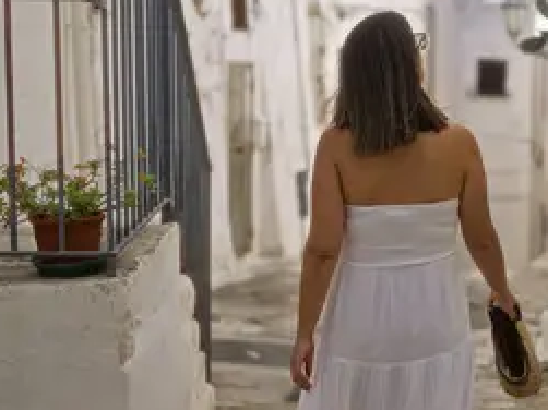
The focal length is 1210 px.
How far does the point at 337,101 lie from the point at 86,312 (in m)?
0.76

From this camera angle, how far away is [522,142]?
2014 cm

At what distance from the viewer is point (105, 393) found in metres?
2.91

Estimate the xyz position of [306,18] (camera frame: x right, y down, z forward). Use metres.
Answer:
(0.38, -2.14, 13.90)

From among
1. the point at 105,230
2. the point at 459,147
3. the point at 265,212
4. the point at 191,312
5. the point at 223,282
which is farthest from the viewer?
the point at 265,212

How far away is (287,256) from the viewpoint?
12.9 m

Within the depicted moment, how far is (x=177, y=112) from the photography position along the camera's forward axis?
4220 mm

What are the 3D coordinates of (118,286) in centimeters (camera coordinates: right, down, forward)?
(-36, 19, 290)

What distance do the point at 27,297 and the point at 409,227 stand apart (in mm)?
891

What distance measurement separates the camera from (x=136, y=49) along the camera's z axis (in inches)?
143

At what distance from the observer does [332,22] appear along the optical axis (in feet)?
48.7

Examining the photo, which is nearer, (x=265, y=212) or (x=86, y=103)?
(x=86, y=103)

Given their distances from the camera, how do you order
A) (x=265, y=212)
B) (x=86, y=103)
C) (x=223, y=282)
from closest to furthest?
(x=86, y=103) < (x=223, y=282) < (x=265, y=212)

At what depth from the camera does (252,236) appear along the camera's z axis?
40.6ft

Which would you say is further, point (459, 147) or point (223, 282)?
point (223, 282)

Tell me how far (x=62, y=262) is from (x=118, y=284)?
153 millimetres

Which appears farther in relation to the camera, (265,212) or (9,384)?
(265,212)

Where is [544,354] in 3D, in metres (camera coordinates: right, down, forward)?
(1.40, 0.78, 6.16)

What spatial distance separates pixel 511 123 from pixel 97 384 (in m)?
18.1

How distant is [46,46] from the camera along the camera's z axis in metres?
4.74

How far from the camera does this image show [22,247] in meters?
3.51

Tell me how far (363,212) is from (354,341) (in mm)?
313

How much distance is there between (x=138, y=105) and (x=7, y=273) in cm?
78
